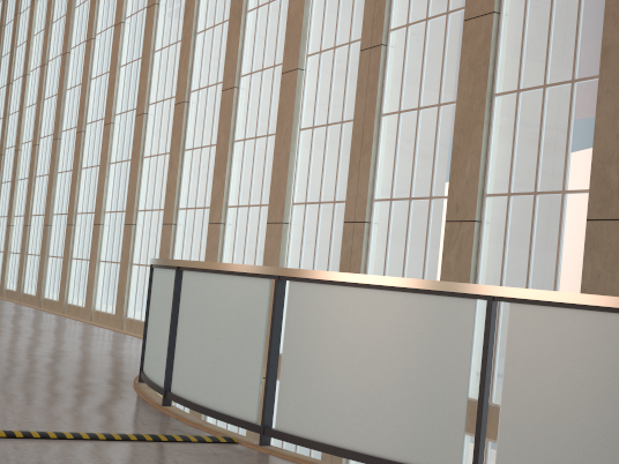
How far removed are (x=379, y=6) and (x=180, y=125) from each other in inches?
393

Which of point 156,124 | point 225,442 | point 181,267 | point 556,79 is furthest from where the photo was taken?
point 156,124

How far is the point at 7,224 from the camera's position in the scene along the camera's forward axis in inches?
1823

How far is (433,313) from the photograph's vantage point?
28.6ft

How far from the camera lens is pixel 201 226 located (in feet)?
89.4

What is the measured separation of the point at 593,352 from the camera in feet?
26.2

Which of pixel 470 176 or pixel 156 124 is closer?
pixel 470 176

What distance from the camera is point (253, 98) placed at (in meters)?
25.3

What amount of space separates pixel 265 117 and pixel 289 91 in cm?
148

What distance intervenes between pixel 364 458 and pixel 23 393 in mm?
4908

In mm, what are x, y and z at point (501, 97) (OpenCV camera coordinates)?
(3142, -2212, 17137)

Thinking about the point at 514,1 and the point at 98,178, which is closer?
the point at 514,1

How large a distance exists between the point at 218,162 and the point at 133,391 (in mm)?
13672

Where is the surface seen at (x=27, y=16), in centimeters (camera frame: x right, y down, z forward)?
(-1351, -1032, 4802)

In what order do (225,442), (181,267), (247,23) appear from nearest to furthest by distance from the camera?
(225,442) → (181,267) → (247,23)

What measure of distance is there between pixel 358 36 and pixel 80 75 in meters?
20.3

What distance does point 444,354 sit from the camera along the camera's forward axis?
8.61 m

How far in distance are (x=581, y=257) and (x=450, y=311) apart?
7152mm

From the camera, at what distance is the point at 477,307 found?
56.0ft

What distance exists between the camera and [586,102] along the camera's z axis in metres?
15.5

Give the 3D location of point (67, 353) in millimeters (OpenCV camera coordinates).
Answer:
(-4233, 2135, 17607)

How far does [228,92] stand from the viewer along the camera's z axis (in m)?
26.3

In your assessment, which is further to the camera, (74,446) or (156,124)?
(156,124)
